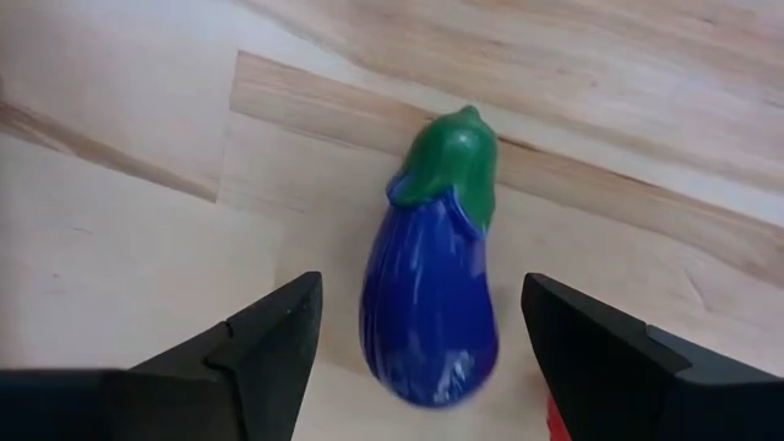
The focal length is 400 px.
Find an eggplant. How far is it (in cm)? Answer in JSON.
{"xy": [429, 332], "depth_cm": 9.0}
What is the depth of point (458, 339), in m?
0.09
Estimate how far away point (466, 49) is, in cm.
9.9
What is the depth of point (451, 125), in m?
0.09
